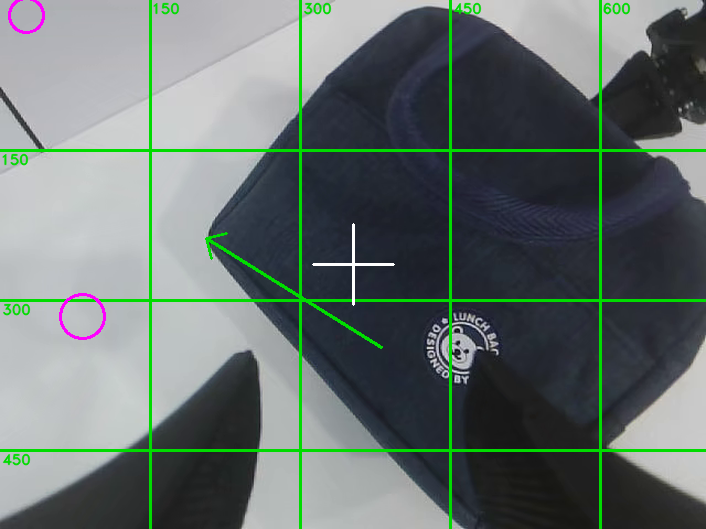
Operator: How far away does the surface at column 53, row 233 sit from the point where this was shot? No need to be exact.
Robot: 42 centimetres
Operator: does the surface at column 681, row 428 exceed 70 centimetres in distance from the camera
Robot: no
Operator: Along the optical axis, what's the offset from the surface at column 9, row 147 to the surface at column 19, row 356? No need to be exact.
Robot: -6 centimetres
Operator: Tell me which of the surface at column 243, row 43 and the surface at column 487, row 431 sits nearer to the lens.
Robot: the surface at column 487, row 431
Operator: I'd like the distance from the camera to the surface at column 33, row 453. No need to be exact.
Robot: 34 centimetres
